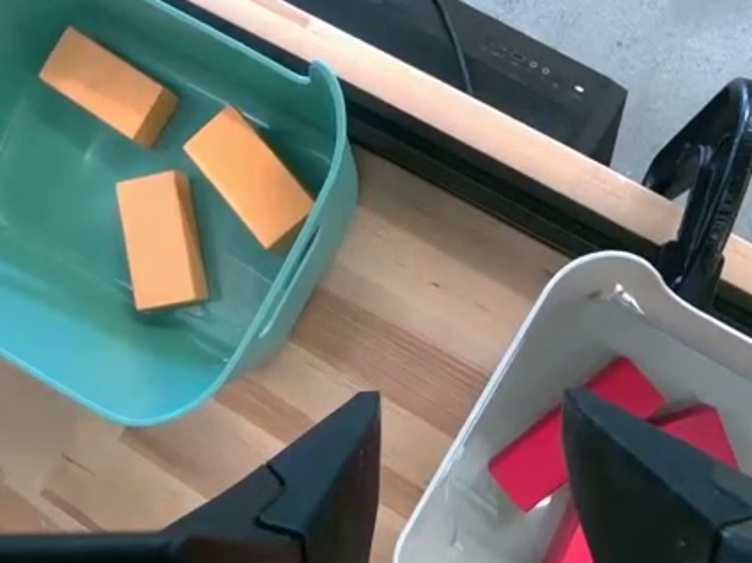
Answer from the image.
Operator: If the robot shifts sideways to the camera's right, does it go toward or away from the orange block near <87, 73>?
Robot: away from
Operator: If the orange block near <87, 73> were shoved straight toward the orange bar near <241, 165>, which way would it slide in the camera's view, left or right?
Robot: right
Operator: Discarding the one that sits higher in the picture, which of the orange bar or the orange block near <87, 73> is kept?
Robot: the orange bar
Operator: If the image were cropped to keep only x >= width / 2, would the orange bar be cut out?
Robot: yes
Operator: With a dark bar growing down from the image's top, would the orange block near <87, 73> stay uncovered longer than the orange bar?
Robot: no
